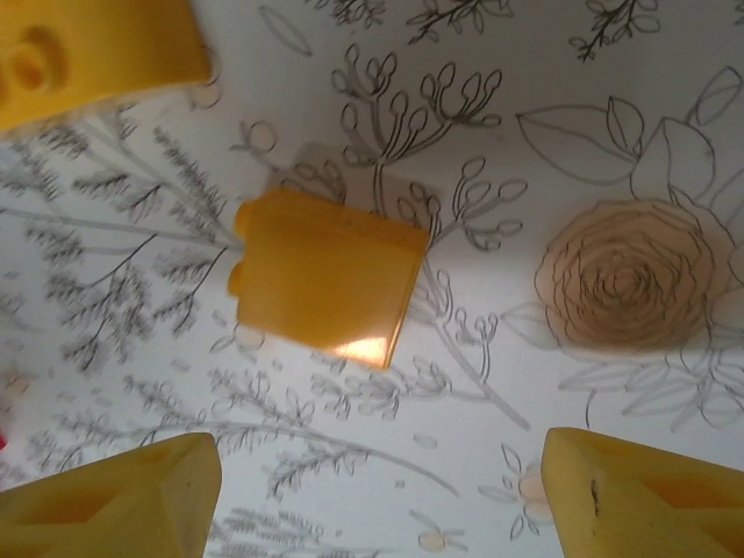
The along-axis distance from the fingertips to the yellow lego at (328, 277) works out to 2 cm.
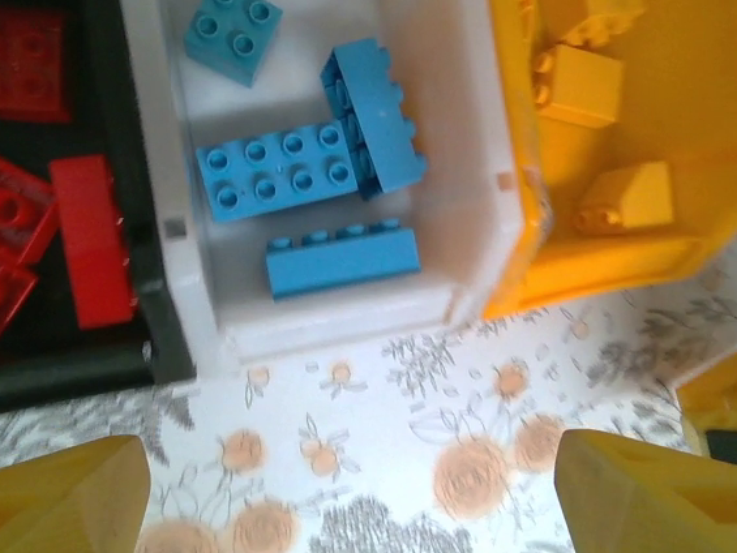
The along-axis distance from the fingertips to the white bin at (442, 230) works out to 13 cm.
